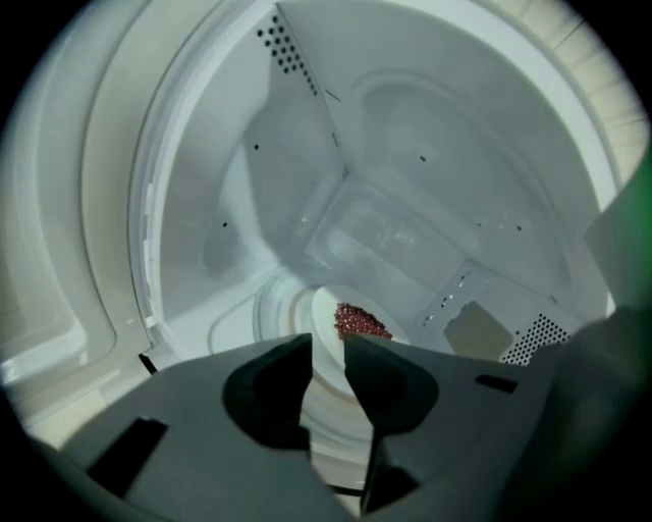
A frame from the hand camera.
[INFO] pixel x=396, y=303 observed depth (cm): 29.3
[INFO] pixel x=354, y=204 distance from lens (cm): 25.7
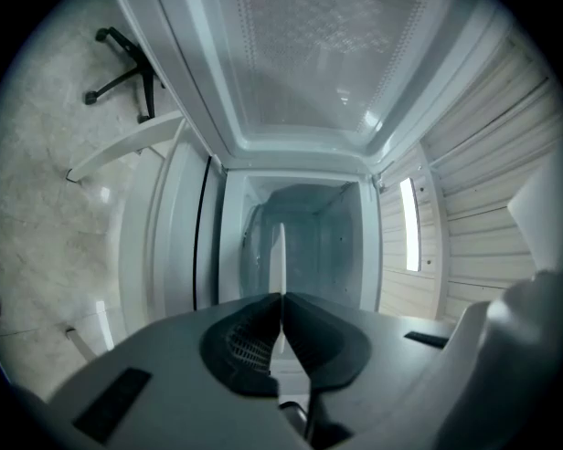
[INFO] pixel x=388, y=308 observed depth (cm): 146.1
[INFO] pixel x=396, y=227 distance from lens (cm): 155.5
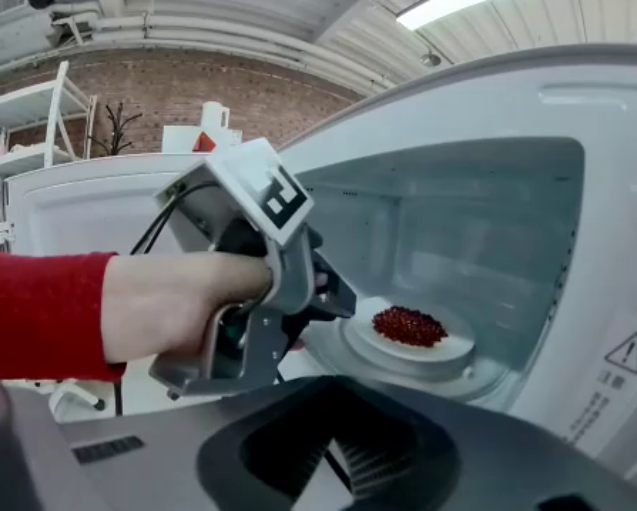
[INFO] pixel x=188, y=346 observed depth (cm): 11.2
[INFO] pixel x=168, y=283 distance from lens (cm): 10.9
